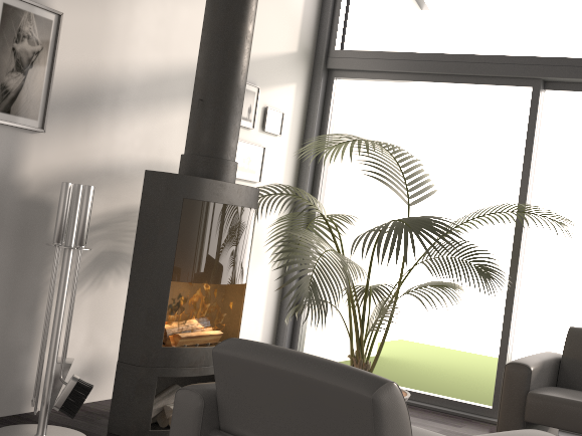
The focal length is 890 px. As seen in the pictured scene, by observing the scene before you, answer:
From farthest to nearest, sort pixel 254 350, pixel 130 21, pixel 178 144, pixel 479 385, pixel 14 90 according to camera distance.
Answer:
pixel 479 385
pixel 178 144
pixel 130 21
pixel 14 90
pixel 254 350

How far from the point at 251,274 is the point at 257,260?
0.36 feet

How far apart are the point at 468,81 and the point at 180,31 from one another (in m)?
2.00

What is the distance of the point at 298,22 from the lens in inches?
243

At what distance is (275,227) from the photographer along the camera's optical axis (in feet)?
19.2

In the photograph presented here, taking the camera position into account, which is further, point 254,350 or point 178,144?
point 178,144

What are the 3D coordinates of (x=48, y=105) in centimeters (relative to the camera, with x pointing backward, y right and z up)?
(-426, -114, 53)

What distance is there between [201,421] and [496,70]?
12.4 ft

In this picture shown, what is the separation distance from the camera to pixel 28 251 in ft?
14.1

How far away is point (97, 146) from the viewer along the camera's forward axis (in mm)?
4611

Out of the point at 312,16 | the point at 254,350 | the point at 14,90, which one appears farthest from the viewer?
the point at 312,16

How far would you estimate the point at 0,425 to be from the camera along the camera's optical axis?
163 inches

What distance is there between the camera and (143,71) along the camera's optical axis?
191 inches

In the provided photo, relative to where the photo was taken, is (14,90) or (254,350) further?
(14,90)

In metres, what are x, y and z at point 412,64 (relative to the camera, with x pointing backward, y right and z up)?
(-6.06, 0.84, 1.05)

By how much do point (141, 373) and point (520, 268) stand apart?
2673mm

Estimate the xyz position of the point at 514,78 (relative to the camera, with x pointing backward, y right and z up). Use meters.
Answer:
(-5.75, 1.46, 0.91)

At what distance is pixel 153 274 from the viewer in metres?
4.18

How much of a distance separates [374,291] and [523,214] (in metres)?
1.08

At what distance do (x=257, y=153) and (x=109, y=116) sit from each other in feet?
4.71

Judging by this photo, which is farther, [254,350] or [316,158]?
[316,158]

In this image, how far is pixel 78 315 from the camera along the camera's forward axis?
465cm

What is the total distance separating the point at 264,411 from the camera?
262 cm
